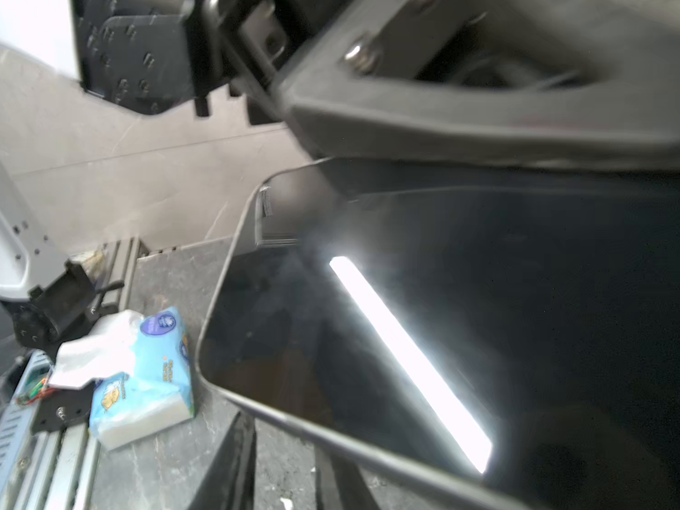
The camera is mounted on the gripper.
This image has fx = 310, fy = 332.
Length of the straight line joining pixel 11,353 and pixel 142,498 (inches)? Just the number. 12.8
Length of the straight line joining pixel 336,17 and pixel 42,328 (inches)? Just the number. 17.1
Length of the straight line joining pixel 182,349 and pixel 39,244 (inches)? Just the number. 7.8
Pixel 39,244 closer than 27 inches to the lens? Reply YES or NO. YES
